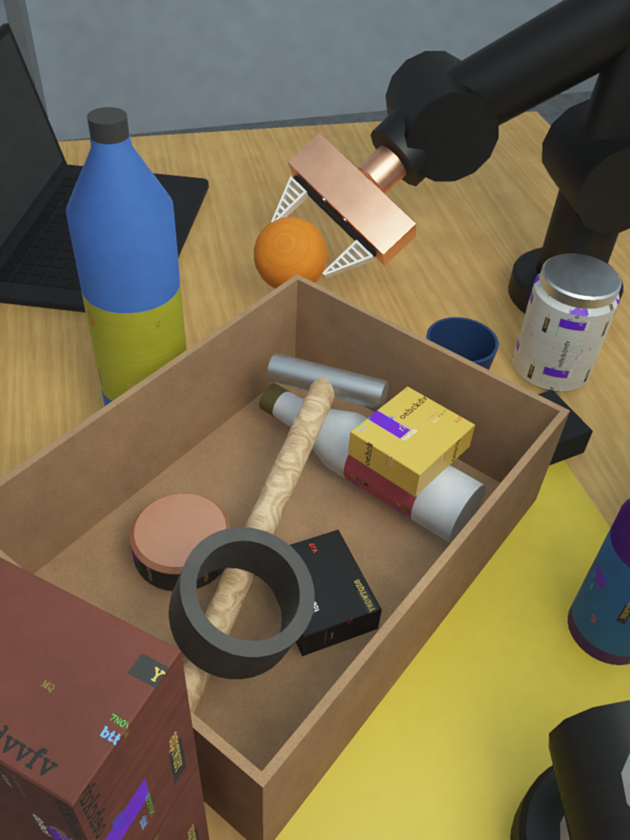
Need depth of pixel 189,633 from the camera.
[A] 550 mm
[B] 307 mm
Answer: A
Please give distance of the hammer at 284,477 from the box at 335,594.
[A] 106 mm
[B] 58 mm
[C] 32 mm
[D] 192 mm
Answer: A
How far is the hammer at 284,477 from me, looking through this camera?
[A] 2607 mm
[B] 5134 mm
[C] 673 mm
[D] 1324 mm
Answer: C
